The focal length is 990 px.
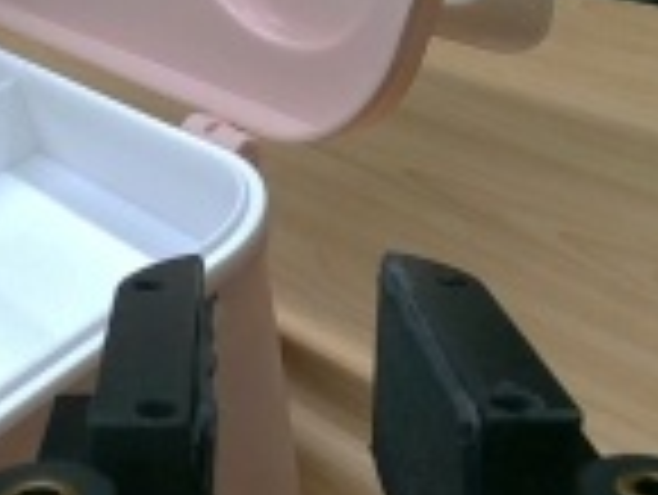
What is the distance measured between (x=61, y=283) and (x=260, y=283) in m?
0.053

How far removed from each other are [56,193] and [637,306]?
207 mm

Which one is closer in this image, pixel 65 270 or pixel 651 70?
pixel 65 270

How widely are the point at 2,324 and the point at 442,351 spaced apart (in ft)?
0.527

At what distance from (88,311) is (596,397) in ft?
0.585

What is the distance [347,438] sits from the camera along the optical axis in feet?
1.056

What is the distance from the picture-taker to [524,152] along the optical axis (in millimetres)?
438

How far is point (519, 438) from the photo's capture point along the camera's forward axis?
0.075 meters

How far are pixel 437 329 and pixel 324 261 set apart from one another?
0.999 ft

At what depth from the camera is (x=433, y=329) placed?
89 mm

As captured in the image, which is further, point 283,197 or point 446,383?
point 283,197

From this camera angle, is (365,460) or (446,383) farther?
(365,460)

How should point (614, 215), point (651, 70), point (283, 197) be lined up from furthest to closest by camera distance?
point (651, 70) > point (283, 197) > point (614, 215)

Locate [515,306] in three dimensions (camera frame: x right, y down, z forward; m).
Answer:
(0.065, 0.021, 0.363)

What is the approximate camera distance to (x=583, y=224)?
39.6cm

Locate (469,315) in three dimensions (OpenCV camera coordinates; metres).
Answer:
(0.012, 0.006, 0.091)

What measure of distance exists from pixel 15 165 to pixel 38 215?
0.026 metres

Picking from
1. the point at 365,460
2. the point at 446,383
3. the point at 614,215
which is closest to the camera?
the point at 446,383

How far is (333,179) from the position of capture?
43.6cm

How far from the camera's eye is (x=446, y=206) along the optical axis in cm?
41.3

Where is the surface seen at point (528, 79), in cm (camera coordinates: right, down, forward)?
(9.3, -8.0, 48.5)

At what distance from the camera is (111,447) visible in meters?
0.072

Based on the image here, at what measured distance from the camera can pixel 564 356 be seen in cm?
34.2
